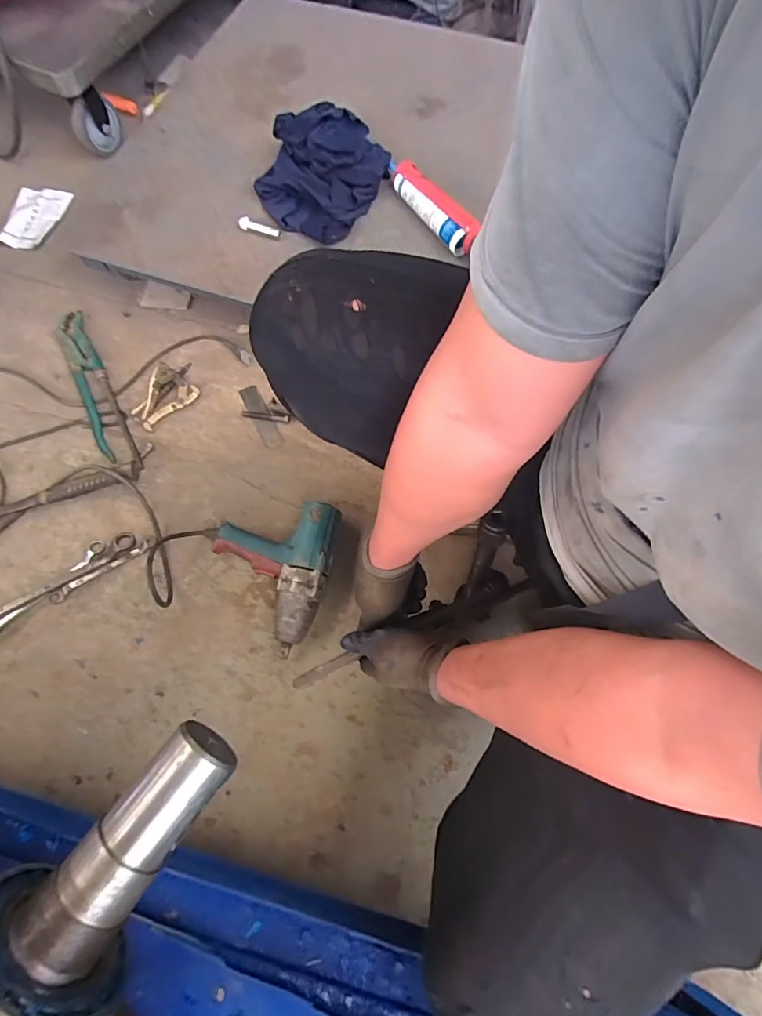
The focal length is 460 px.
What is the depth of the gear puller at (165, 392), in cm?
88.8
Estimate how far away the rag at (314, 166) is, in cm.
93.1
